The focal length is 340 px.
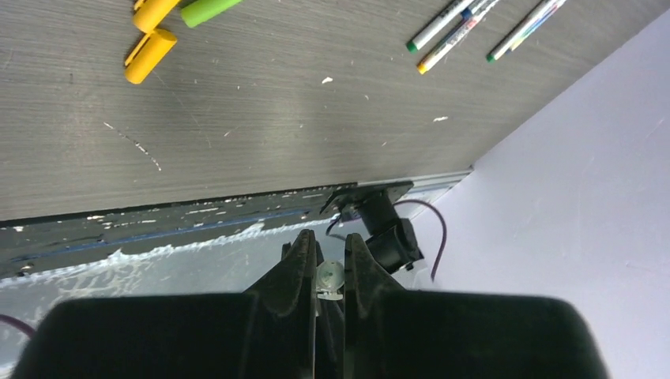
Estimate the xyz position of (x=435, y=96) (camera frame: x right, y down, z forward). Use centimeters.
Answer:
(12.7, -11.9, 42.8)

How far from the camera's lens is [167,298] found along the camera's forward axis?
0.110ft

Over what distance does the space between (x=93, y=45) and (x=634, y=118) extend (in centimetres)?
72.0

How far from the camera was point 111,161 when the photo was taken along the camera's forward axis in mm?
287

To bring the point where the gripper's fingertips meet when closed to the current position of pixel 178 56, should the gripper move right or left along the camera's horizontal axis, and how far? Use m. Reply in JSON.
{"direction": "left", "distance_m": 0.104}

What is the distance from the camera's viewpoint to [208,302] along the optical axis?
0.034 meters

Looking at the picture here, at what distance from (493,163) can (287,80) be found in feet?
1.924

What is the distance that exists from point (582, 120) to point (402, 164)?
337mm

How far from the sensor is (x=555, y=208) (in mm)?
656

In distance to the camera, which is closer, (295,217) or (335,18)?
(335,18)

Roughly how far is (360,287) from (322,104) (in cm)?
28.5

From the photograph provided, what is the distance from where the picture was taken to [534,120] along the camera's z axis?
658 mm

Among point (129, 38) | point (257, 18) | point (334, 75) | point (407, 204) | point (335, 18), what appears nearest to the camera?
point (129, 38)

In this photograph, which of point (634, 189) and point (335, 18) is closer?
point (335, 18)

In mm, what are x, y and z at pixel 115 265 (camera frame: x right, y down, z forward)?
(-287, 97, 443)

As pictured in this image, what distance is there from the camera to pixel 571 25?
1.365ft

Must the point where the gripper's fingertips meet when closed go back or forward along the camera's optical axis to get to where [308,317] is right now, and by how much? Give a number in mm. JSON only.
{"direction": "back", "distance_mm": 53}

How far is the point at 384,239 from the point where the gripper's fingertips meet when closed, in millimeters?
420

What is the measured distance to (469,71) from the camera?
0.408 metres

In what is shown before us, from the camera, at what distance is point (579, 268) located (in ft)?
2.096

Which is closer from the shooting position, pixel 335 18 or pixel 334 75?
pixel 335 18

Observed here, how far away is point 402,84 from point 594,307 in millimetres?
585

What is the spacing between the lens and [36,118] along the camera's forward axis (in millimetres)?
225

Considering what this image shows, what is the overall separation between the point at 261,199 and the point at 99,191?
192mm

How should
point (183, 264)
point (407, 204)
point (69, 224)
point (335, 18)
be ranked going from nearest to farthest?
point (335, 18), point (69, 224), point (183, 264), point (407, 204)

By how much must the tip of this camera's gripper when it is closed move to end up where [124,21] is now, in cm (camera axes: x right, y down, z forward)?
(-12.0, -11.7, 4.7)

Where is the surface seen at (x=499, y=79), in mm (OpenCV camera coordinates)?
(224, -153, 460)
